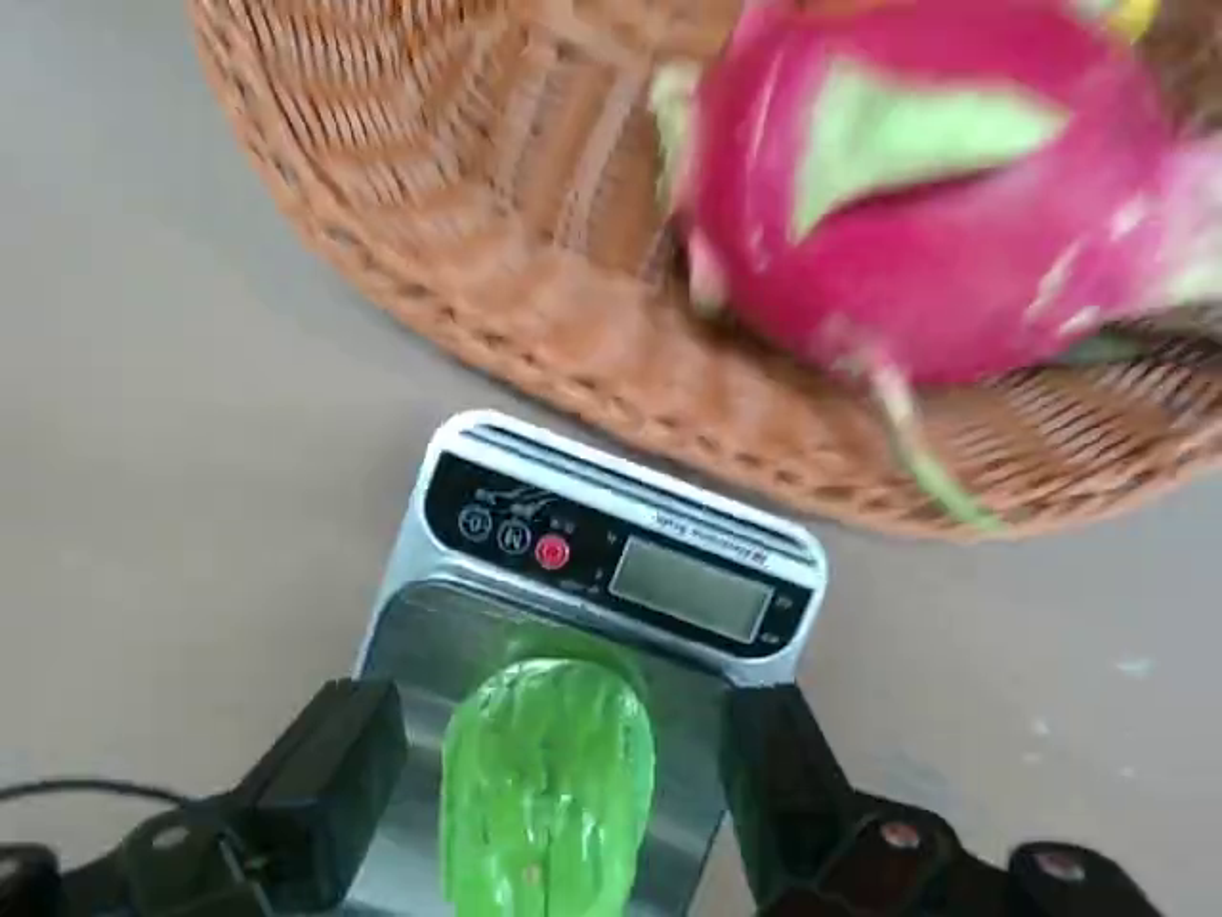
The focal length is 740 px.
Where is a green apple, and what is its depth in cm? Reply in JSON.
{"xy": [547, 780], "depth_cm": 19.3}
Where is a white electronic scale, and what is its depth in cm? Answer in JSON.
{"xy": [571, 633], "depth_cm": 26.0}
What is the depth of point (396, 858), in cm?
27.0
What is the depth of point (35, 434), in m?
0.275
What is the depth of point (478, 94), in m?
0.250
